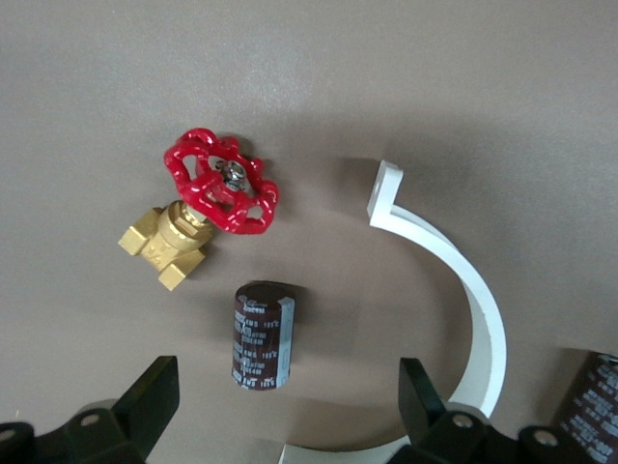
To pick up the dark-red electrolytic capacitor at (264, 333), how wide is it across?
~2.8 cm
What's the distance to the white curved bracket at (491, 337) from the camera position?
~17.2 cm
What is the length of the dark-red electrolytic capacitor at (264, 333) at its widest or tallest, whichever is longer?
~5.2 cm
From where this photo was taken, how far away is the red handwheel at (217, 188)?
~14.1 cm
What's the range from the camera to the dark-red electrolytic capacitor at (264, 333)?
~17.3 cm
